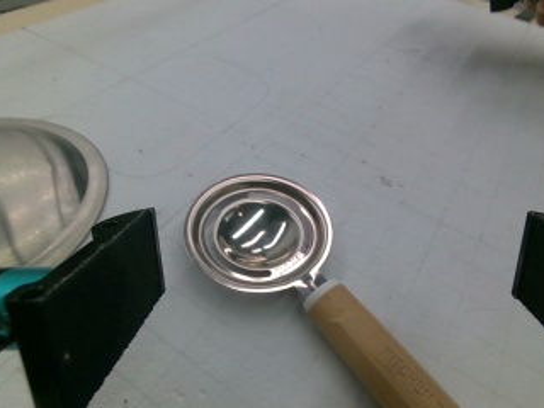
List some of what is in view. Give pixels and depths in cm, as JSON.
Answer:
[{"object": "light wooden handle", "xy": [383, 352], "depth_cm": 14.1}, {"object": "round shiny bowl", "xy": [259, 232], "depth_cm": 19.5}]

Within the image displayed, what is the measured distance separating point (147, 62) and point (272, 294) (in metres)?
0.242

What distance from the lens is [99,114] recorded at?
0.266 meters

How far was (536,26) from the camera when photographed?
0.447m

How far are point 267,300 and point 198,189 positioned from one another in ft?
0.272

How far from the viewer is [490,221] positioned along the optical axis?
0.709ft

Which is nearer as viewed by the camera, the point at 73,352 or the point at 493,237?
the point at 73,352

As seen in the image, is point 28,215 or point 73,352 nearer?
point 73,352

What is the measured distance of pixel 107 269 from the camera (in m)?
0.073

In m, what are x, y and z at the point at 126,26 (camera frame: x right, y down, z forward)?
(-0.139, -0.171, 0.364)

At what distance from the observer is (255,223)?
19.8cm

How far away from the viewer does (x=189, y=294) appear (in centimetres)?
17.6

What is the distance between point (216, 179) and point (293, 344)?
0.111 metres

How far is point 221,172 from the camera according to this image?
233mm

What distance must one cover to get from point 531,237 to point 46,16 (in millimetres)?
436

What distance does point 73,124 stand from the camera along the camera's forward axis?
0.843 ft

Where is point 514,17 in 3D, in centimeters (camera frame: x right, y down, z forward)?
(32.2, -24.8, 46.3)

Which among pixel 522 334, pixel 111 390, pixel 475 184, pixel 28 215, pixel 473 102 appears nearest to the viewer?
pixel 111 390
